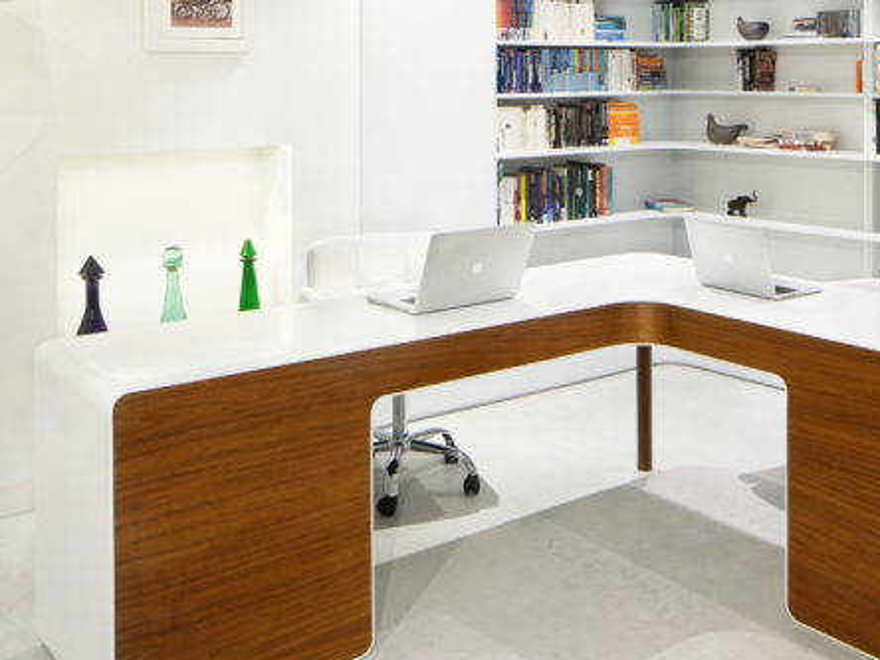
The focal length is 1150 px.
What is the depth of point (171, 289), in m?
3.836
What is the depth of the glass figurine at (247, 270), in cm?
413.5
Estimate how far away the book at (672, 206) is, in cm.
634.8
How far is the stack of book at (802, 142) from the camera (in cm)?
569.5
